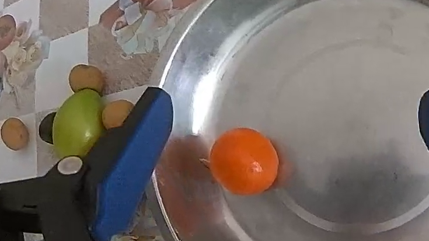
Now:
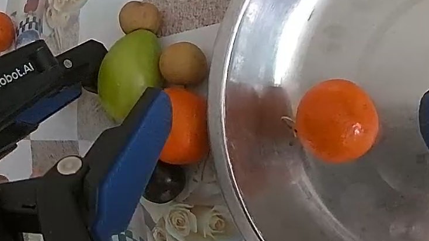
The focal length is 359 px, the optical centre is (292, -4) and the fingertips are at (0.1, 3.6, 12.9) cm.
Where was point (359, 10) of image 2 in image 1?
[263, 69]
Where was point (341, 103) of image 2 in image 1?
[244, 147]
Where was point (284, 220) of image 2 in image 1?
out of view
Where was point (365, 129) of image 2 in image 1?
[265, 167]
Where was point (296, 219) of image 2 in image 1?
out of view
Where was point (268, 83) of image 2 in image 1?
[188, 132]
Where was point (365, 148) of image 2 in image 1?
[268, 184]
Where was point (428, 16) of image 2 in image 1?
[322, 71]
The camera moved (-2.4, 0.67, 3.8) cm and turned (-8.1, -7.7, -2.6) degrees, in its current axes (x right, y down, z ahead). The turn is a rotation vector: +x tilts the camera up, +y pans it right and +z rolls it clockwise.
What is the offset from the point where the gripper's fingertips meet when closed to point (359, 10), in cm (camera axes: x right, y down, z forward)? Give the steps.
Same point in image 1: (263, 69)
Lens distortion: small
Without the rotation = (263, 69) rotated by (8.1, 7.7, 2.6) degrees = (309, 17)
Parallax in x = 309 - 359 = -50 px
Pixels from centre = 309 - 292 = 17 px
Depth = (focal length * move right - pixels from centre * move ahead) / parallax = (359 * (-2.4) - 17 * 3.8) / (-50) = (-861.6 - 64.6) / (-50) = -926.2 / (-50) = 18.5 cm
Right of the camera = (x - centre x) * depth / focal length = (359 - 292) * 18.5 / 359 = 3.5 cm
Down from the camera = (y - centre y) * depth / focal length = (10 - (-4)) * 18.5 / 359 = 0.7 cm
Offset = (right, down, depth) - fingertips = (3.5, 0.7, 18.5) - (0.1, 3.6, 12.9) = (3.4, -2.9, 5.6) cm
Would the fingertips close on that exact spot? no
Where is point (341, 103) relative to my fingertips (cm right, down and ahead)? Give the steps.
Same point in image 1: (244, 147)
Lens distortion: too large to triangulate
Depth by eye: about 14.1 cm
Right of the camera: about 2.0 cm
Down from the camera: about 4.4 cm
Offset = (right, down, depth) - fingertips = (2.0, 4.4, 14.1) - (0.1, 3.6, 12.9) = (1.9, 0.8, 1.2) cm
Would the fingertips close on that exact spot? maybe
